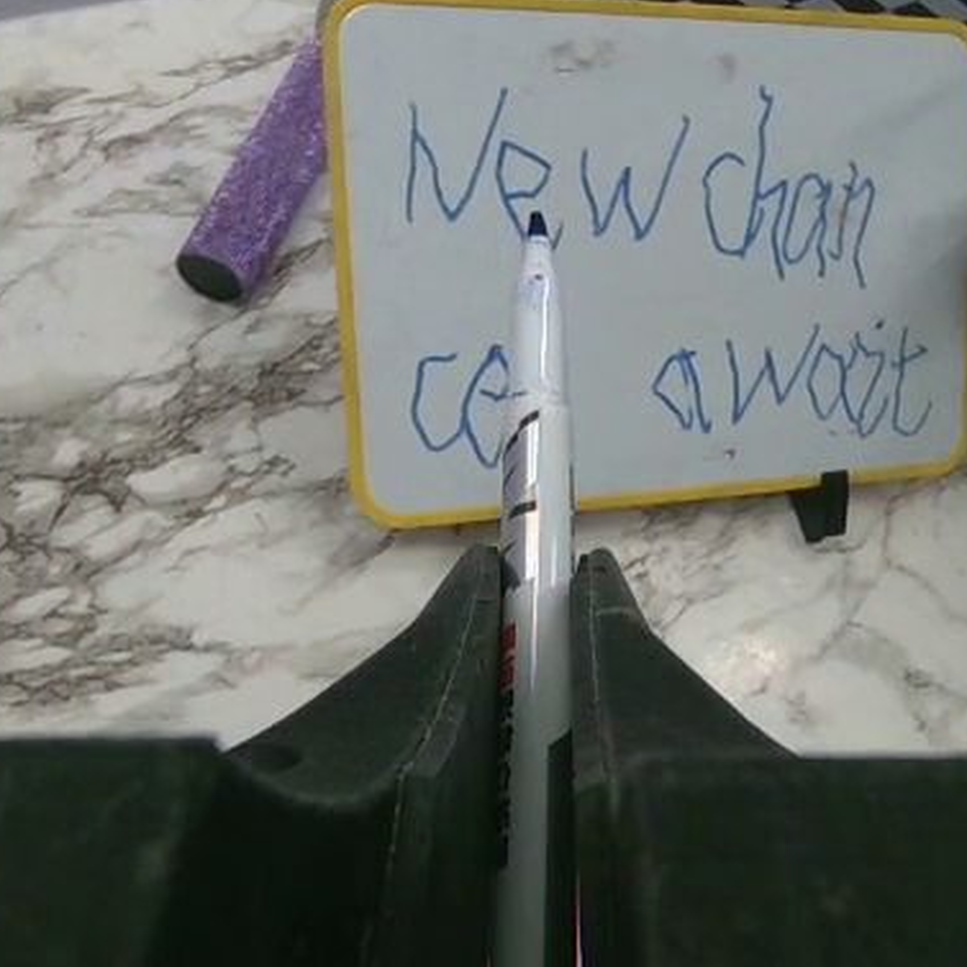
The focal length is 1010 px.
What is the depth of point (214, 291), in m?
0.484
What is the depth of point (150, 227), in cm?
51.3
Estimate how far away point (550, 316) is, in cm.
14.7
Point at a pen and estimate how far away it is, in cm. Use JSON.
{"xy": [532, 940], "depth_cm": 10.3}
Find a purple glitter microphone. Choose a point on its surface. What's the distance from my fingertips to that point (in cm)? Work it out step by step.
Where the fingertips would meet: at (543, 572), depth ≈ 14.9 cm
Purple glitter microphone: at (224, 260), depth ≈ 46.8 cm
Forward = object depth − fingertip depth = 46.8 − 14.9 = 31.9 cm
Right of the fingertips ≈ -16.3 cm
Down from the fingertips ≈ -10.6 cm
Straight-line distance = √(forward² + right² + down²) = √(31.9² + (-16.3)² + (-10.6)²) = 37.4 cm
